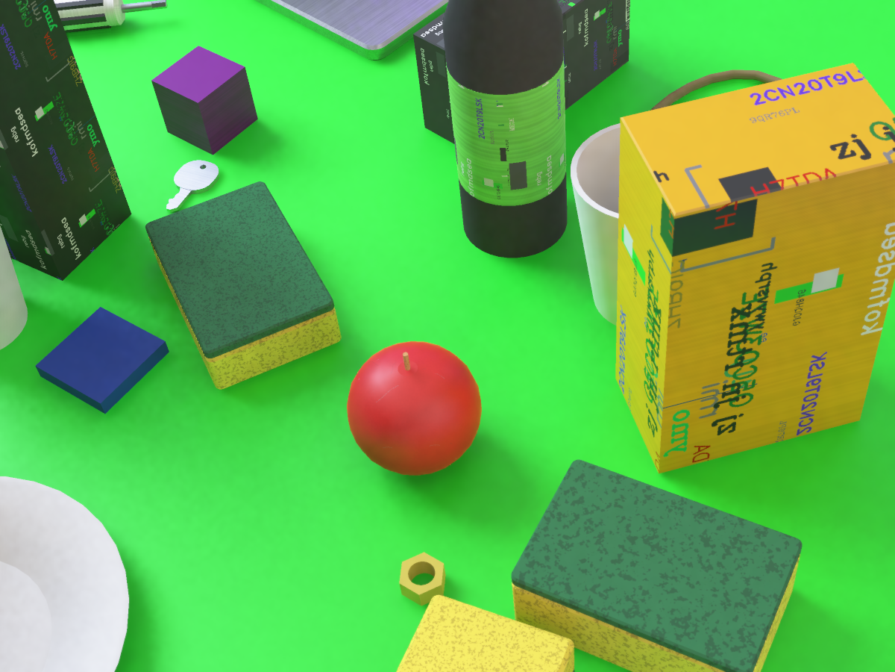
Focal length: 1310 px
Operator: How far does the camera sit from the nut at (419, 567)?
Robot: 60.1 cm
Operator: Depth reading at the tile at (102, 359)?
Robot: 69.8 cm
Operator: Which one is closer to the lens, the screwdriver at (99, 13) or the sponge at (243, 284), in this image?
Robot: The sponge
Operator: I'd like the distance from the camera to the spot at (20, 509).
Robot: 63.2 cm
